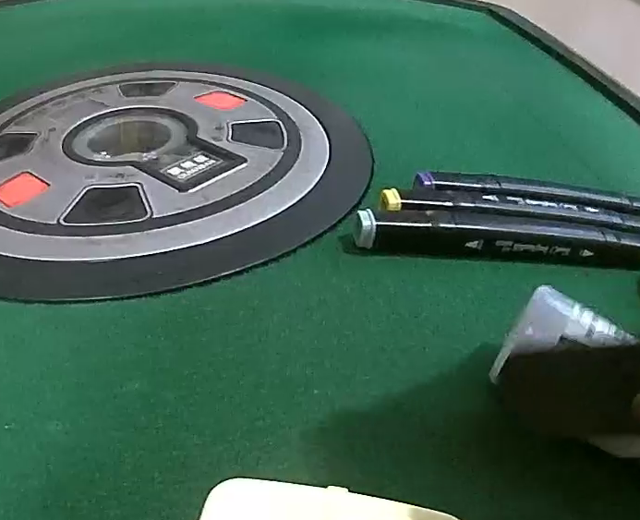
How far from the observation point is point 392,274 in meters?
0.207

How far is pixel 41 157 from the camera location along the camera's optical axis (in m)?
0.249

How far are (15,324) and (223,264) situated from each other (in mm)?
75

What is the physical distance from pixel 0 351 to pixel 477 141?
266 millimetres

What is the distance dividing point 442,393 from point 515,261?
3.39 inches

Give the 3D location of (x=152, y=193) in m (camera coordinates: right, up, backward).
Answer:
(-0.069, 0.030, -0.229)

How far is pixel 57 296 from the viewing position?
0.179m

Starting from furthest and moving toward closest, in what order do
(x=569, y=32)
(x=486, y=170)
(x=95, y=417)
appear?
(x=569, y=32) > (x=486, y=170) > (x=95, y=417)

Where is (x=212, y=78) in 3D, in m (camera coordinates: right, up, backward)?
(-0.065, 0.115, -0.338)

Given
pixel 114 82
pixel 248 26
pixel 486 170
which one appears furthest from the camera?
pixel 248 26

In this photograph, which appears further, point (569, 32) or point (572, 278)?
point (569, 32)

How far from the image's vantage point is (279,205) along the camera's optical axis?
0.232 meters

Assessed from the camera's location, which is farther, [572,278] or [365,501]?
[572,278]

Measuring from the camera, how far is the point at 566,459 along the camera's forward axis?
15.1cm

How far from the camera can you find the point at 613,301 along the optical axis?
220 mm

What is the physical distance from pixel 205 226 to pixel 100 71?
7.87 inches

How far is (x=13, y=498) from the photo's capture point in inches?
4.75

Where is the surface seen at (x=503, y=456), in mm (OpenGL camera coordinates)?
(53, -55, -150)

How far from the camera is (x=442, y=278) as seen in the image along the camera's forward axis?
8.28 inches

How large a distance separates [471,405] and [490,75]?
34.8cm

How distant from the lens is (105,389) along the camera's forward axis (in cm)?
15.2
